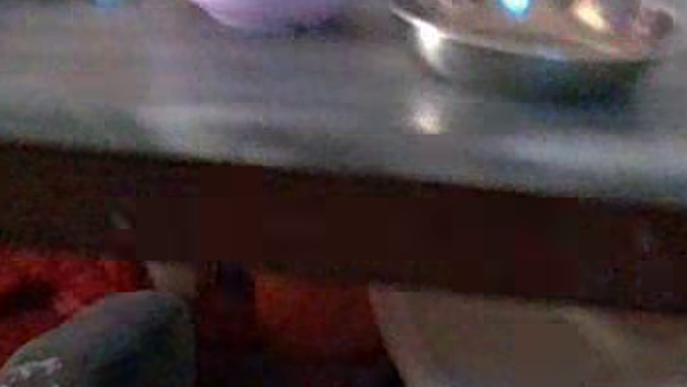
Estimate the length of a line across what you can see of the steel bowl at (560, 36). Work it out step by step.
Actual size: about 12.7 cm
Endpoints: (394, 8), (666, 55)
Size in the image = sqrt((666 - 394)^2 + (55 - 8)^2) = 276 px
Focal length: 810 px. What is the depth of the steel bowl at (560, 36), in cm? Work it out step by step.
Depth = focal length * actual size / size in the image = 810 * 12.7 / 276 = 37.3 cm
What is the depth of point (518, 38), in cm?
40.0
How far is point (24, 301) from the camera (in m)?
0.597
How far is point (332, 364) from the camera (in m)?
0.982
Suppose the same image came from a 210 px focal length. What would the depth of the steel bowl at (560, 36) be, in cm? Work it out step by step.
Depth = focal length * actual size / size in the image = 210 * 12.7 / 276 = 9.7 cm
